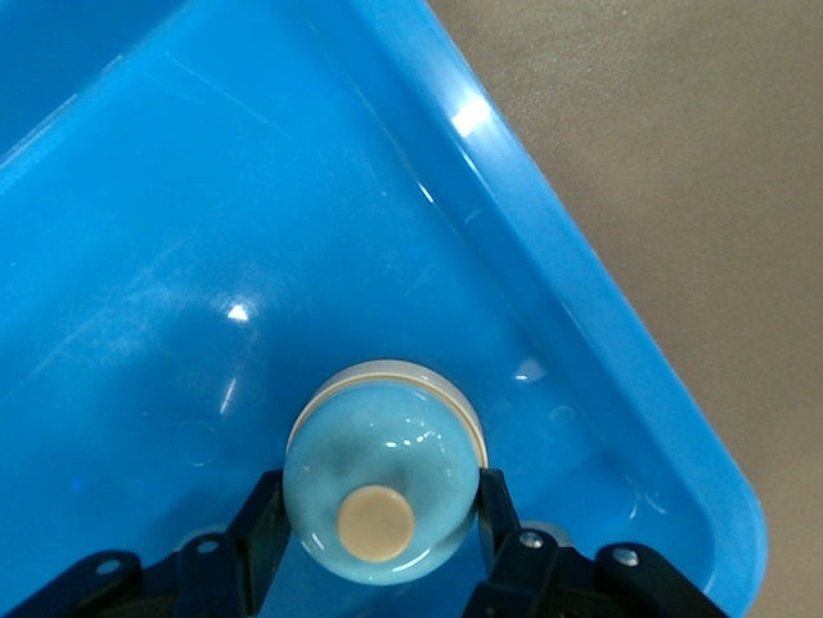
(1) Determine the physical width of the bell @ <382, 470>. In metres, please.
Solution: 0.054 metres
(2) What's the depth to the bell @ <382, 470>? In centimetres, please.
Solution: 13.0 centimetres
